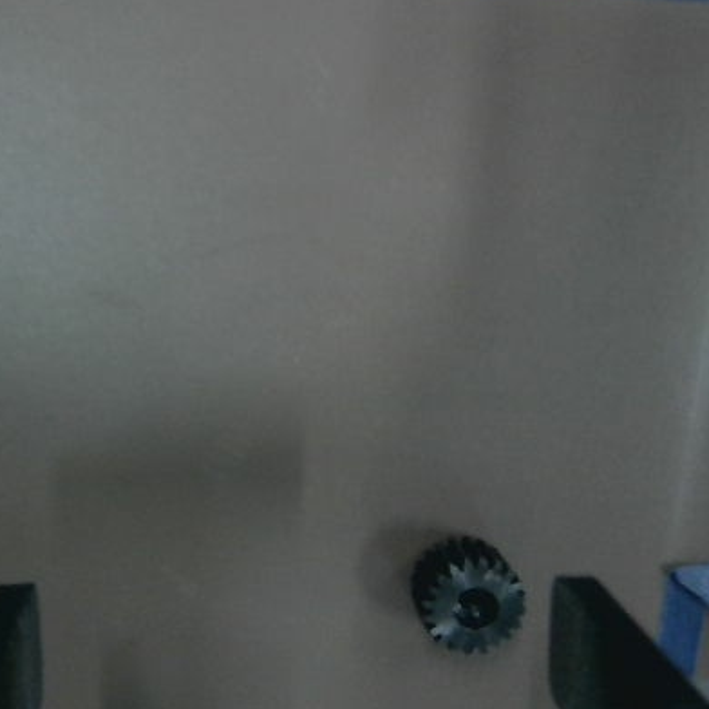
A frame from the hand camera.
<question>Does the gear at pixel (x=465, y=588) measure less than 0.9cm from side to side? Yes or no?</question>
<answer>no</answer>
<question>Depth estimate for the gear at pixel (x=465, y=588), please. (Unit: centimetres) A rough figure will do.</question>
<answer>approx. 19cm</answer>
